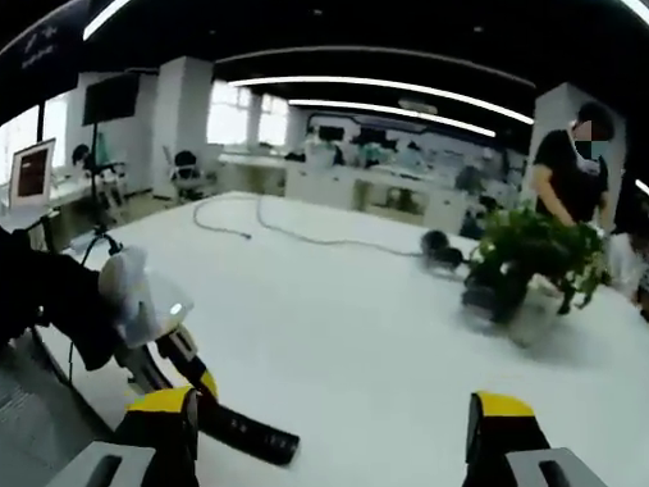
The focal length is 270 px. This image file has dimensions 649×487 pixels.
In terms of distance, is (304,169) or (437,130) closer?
(304,169)

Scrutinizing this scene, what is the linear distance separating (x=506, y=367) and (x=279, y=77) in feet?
15.710

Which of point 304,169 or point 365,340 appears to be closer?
point 365,340

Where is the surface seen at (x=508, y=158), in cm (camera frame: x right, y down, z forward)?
(284.7, -138.9, 336.4)

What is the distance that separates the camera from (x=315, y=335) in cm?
42.1

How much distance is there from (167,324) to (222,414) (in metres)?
0.149

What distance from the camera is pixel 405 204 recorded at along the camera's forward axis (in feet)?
9.823

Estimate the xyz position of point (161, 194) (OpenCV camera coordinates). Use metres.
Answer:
(-2.343, -0.751, 3.373)

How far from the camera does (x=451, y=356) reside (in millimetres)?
392

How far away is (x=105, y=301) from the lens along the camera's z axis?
0.148 m

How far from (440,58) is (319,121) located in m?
2.371

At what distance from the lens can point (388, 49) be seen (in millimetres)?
2636

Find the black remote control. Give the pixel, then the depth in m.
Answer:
(246, 435), 0.225 m

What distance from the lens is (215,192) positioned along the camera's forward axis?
3.009 meters

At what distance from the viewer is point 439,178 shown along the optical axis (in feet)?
10.385

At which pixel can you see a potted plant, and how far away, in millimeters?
[531,259], 436 millimeters

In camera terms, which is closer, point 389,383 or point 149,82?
point 389,383

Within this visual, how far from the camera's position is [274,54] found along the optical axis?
11.036ft

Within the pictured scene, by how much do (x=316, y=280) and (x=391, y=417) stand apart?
35.5 cm
